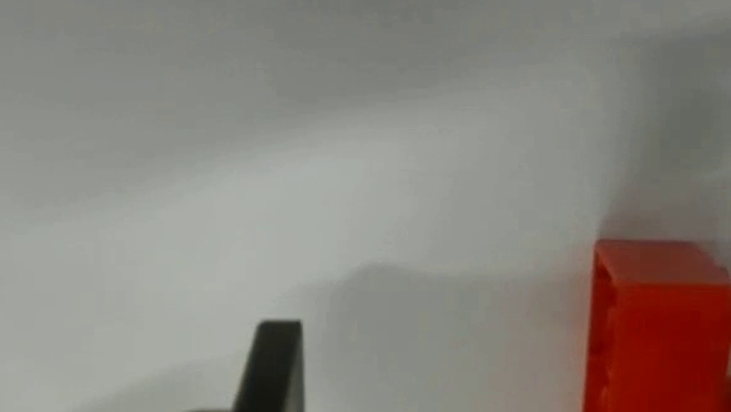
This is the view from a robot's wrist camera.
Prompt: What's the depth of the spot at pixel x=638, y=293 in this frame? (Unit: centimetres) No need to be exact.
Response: 15 cm.

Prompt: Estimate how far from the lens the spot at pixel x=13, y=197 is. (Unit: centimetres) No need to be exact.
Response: 19 cm.

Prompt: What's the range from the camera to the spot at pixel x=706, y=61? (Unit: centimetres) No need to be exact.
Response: 17 cm.

